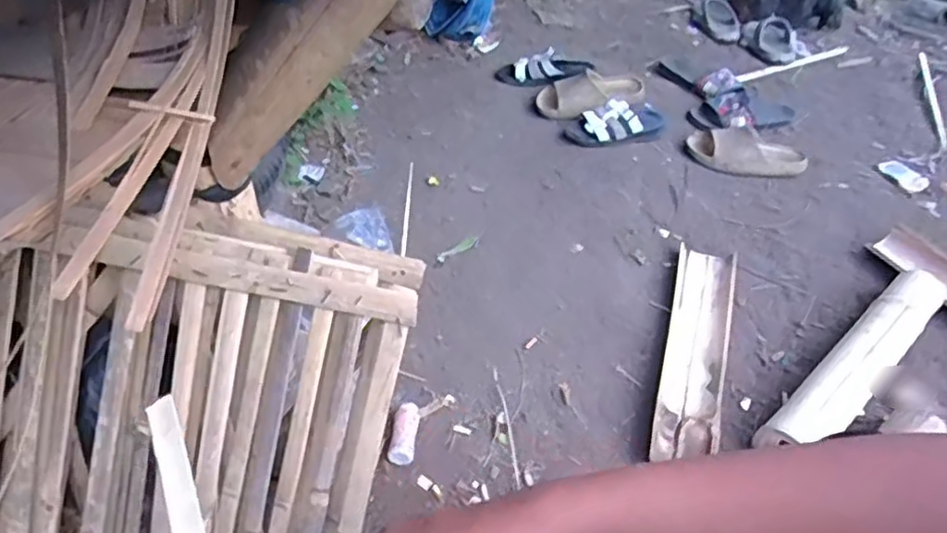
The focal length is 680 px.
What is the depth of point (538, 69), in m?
1.728
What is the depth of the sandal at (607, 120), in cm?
159.3
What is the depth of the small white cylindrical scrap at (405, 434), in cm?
100.9
